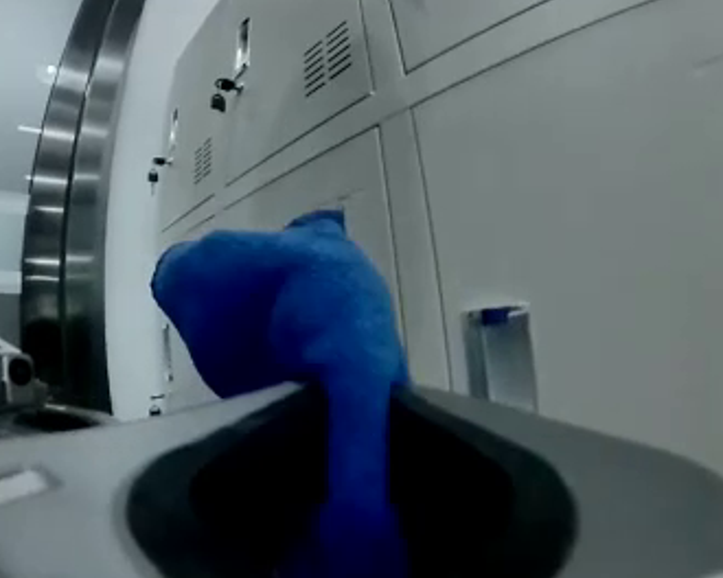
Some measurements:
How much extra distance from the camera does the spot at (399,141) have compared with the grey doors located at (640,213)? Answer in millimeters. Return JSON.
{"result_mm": 92}
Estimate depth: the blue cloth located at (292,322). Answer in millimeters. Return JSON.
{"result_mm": 111}
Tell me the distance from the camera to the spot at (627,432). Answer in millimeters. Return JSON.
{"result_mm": 151}
